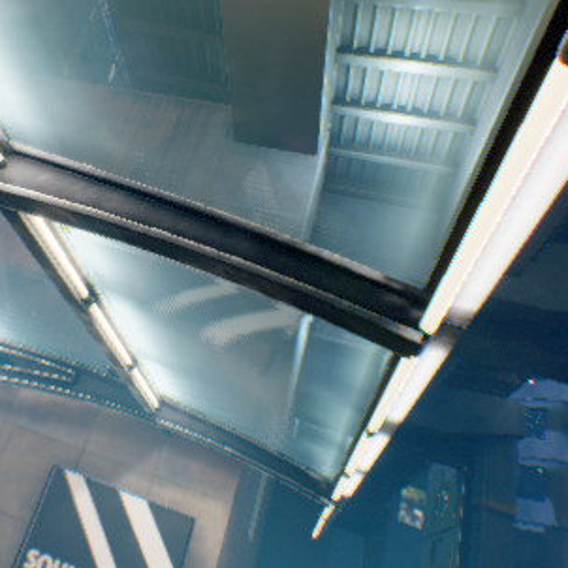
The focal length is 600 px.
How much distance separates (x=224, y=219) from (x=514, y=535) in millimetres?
35124

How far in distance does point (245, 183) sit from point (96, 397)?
627 centimetres

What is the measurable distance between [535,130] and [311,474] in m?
8.99

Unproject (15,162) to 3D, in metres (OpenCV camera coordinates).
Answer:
(-2.00, -0.89, 4.13)

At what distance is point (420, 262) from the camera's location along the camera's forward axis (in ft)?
58.3

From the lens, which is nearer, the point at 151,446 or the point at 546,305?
the point at 151,446

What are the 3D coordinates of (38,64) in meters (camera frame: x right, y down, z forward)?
(-7.44, -6.64, 16.50)

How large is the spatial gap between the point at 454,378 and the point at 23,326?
22140mm

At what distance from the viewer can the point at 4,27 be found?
1509 centimetres

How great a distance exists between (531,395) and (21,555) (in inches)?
1245

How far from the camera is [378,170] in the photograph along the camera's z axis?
17.2 m

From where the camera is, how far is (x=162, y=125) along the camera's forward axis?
1518 centimetres

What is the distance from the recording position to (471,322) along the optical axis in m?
18.7

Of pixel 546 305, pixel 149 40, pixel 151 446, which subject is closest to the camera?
pixel 151 446

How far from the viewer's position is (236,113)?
13932 millimetres

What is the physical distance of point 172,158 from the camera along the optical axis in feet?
48.4

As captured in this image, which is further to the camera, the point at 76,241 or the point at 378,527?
the point at 378,527

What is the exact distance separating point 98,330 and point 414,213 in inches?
519

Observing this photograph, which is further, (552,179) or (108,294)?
(108,294)

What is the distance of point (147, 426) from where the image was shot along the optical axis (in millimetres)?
12117

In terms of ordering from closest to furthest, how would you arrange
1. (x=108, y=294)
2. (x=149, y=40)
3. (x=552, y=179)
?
(x=552, y=179), (x=108, y=294), (x=149, y=40)

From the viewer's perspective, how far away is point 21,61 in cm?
1587

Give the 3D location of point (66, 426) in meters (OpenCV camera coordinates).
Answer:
(-4.39, 2.79, 12.04)
